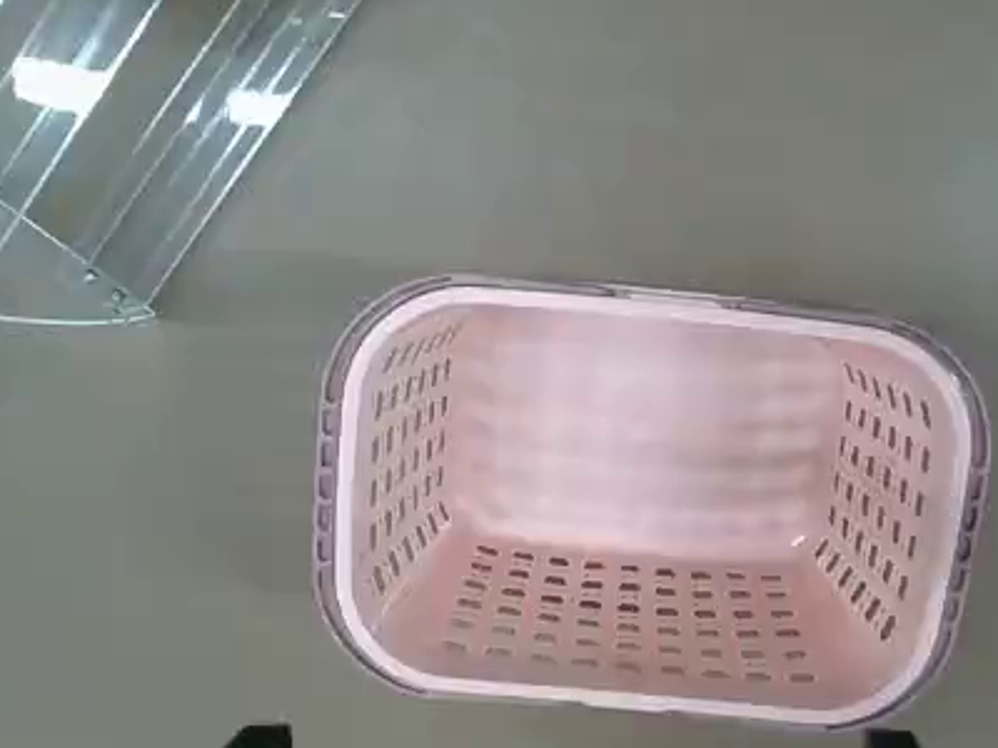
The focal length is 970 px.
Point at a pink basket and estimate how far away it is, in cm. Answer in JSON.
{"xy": [607, 497], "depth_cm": 61.2}
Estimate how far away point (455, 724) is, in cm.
65.1
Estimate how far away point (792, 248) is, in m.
0.59
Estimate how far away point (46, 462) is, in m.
0.61
